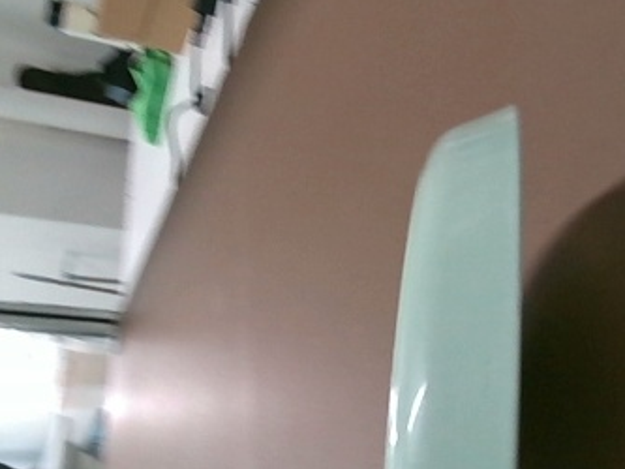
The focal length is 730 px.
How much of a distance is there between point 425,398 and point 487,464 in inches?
0.66

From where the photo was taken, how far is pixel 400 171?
0.383 meters

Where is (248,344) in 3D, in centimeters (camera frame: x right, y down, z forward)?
(-5.1, 8.9, 59.3)

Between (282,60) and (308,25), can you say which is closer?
(308,25)

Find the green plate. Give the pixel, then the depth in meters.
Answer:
(453,406), 0.129 meters

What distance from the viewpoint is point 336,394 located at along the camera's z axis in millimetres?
420

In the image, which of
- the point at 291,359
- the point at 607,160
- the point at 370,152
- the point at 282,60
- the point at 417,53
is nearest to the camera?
the point at 607,160

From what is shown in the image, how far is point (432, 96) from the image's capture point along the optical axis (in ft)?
1.181

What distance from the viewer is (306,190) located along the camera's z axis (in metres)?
0.513

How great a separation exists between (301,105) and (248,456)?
27.0 cm

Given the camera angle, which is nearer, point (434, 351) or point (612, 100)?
point (434, 351)

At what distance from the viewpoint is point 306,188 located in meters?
0.514

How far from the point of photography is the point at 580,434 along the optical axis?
23.7 centimetres

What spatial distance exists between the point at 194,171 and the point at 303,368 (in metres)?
0.470

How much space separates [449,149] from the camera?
16.8 centimetres

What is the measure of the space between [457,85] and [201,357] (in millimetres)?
483

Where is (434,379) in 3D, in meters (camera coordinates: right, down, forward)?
(0.023, 0.027, 0.134)

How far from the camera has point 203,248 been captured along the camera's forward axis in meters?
0.796
